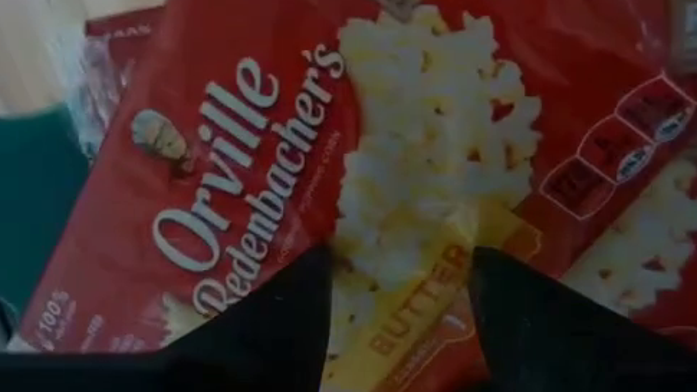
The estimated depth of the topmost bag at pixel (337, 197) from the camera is 103 mm.
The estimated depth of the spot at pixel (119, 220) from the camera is 113 mm.
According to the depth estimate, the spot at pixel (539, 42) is 92 mm from the camera.
